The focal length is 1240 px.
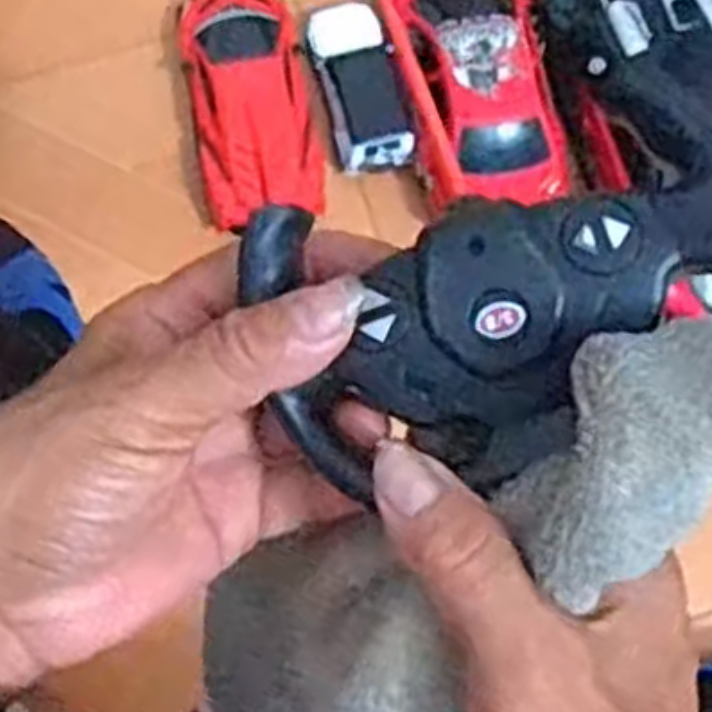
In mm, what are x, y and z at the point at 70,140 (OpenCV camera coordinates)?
(-205, -155, 868)

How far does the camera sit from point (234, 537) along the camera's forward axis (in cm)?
36.4

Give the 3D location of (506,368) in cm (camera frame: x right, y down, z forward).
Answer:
(3.9, 0.3, 32.5)

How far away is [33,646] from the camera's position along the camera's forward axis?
1.078 ft

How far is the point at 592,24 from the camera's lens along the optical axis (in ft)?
2.723

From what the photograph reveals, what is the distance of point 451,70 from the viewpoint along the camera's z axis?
815mm

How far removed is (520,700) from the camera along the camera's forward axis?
298 mm

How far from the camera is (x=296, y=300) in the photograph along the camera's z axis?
32.8 centimetres

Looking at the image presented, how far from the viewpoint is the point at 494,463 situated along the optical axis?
0.328 metres

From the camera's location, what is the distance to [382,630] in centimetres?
33.2

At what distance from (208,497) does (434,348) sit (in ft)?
0.277

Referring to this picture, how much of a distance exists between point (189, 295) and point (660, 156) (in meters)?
0.551

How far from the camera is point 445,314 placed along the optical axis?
1.068 feet

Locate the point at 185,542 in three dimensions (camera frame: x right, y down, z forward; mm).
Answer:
(-48, 52, 349)

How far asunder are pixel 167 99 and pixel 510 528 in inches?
24.46
